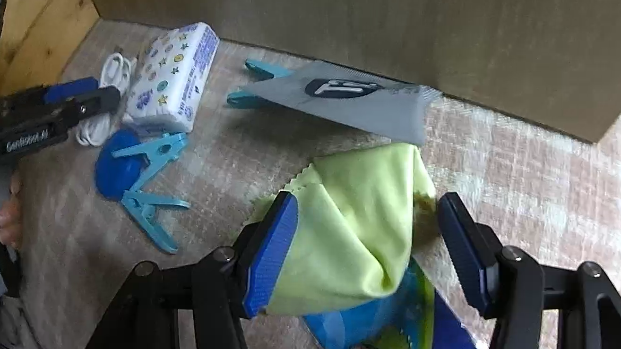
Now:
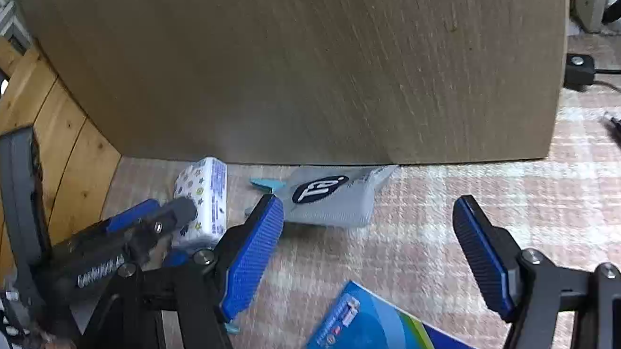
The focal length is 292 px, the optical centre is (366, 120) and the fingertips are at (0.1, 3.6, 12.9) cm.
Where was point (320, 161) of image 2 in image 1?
[344, 62]
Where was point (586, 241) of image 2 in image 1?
[612, 244]
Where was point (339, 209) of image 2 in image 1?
[377, 115]
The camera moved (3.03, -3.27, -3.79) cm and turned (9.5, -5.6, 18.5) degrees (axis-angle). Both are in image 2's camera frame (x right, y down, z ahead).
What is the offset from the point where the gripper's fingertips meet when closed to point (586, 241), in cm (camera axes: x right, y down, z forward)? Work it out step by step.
In image 1: (612, 244)
Lens distortion: too large to triangulate
Estimated depth ≈ 11.5 cm
Right of the camera ≈ 12.0 cm
Down from the camera ≈ 6.6 cm
From the fingertips = (right, down, depth) - fingertips = (12.0, 6.6, 11.5) - (0.1, 3.6, 12.9) = (11.9, 3.0, -1.4) cm
Between the fingers? no
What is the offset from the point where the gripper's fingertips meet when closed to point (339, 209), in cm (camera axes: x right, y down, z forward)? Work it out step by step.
In image 1: (377, 115)
Lens distortion: small
With the camera's turn undone = (377, 115) rotated by (-9.5, 5.6, -18.5) degrees = (411, 155)
Disparity in x = 411 - 339 = 72 px
Pixels from centre = 411 - 366 = 45 px
Depth = (focal length * move right - pixels from centre * move ahead) / disparity = (292 * 3.03 - 45 * (-3.79)) / 72 = (884.76 - (-170.55)) / 72 = 1055.31 / 72 = 14.7 cm
Right of the camera = (x - centre x) * depth / focal length = (339 - 366) * 14.7 / 292 = -1.4 cm
Down from the camera = (y - centre y) * depth / focal length = (209 - 120) * 14.7 / 292 = 4.5 cm
From the fingertips = (right, down, depth) - fingertips = (-1.4, 4.5, 14.7) - (0.1, 3.6, 12.9) = (-1.5, 0.9, 1.8) cm
Between the fingers? maybe
